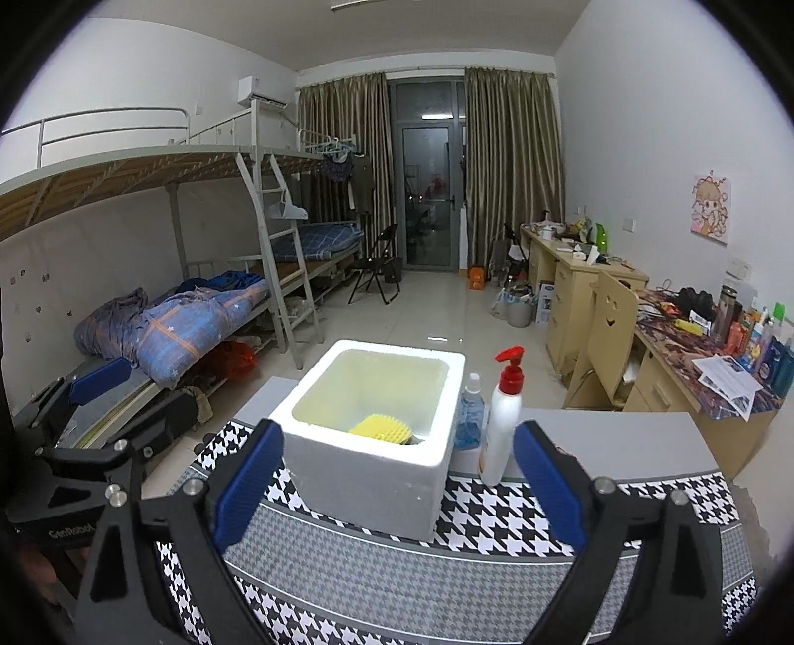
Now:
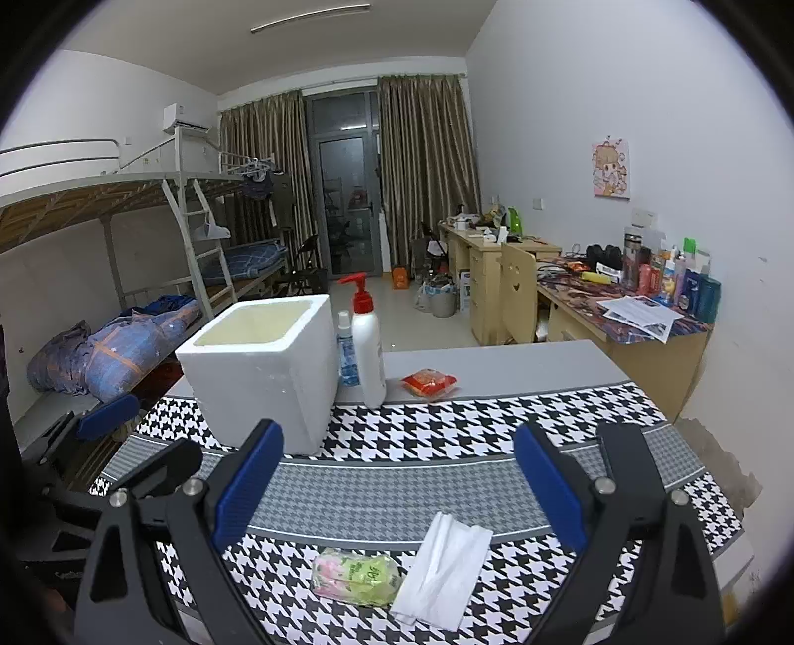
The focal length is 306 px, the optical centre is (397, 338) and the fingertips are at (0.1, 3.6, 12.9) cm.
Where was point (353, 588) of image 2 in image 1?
out of view
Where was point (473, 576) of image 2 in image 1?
out of view
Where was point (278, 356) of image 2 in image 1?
[423, 470]
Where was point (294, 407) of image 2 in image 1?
[426, 511]
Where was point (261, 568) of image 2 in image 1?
out of view
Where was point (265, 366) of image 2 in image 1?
[403, 474]
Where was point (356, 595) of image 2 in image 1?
out of view
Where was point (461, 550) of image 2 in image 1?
out of view
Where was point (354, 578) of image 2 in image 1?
out of view
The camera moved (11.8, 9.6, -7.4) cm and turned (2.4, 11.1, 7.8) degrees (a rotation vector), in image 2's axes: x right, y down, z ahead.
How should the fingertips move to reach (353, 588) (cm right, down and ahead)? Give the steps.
Match in image 1: out of view, so can't triangulate
Estimated depth ~ 19.5 cm
Right of the camera ~ -3.8 cm
Down from the camera ~ 21.6 cm
From the fingertips = (right, down, depth) - fingertips = (-3.8, 21.6, 19.5) - (0.1, 3.6, 12.9) = (-3.9, 18.0, 6.6) cm
Between the fingers? no
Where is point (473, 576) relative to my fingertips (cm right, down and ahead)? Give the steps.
Match in image 1: out of view, so can't triangulate
Estimated depth ~ 20.8 cm
Right of the camera ~ 6.9 cm
Down from the camera ~ 21.6 cm
From the fingertips = (right, down, depth) - fingertips = (6.9, 21.6, 20.8) - (0.1, 3.6, 12.9) = (6.8, 18.0, 7.9) cm
Between the fingers? no
